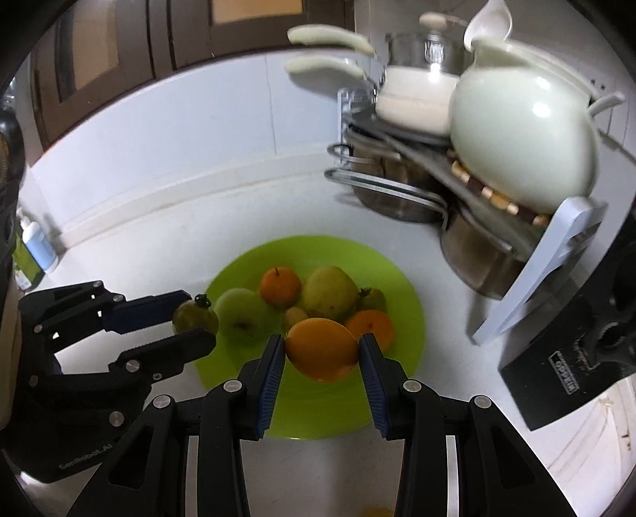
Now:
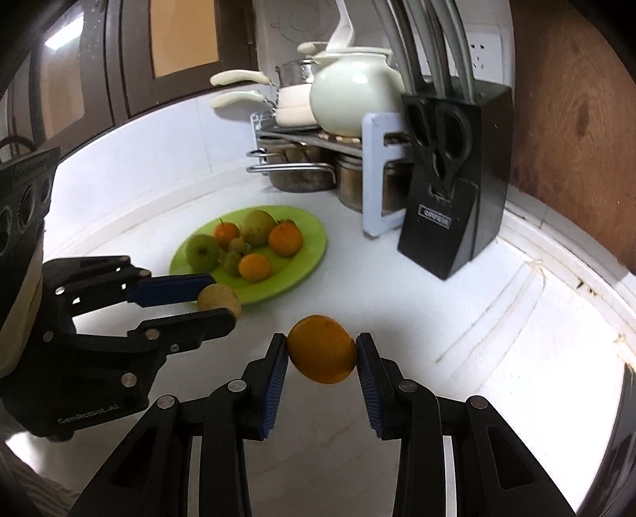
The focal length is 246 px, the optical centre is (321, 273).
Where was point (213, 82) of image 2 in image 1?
[291, 38]
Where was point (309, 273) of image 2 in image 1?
hidden
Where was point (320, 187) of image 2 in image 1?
[417, 218]
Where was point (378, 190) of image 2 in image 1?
[518, 305]
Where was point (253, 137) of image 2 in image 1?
[337, 120]
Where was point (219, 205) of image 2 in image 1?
[277, 207]
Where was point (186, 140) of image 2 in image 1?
[246, 109]
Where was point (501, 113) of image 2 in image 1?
out of view
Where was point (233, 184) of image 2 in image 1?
[301, 174]
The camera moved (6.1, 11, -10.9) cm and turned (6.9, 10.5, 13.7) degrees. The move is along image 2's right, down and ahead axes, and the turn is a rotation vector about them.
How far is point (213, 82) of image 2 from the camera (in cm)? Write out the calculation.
Match in image 1: (291, 38)
Lens distortion: too large to triangulate
Depth ~ 36.1 cm
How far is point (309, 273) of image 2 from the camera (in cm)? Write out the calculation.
Match in image 1: hidden, so can't triangulate
Depth ~ 29.3 cm
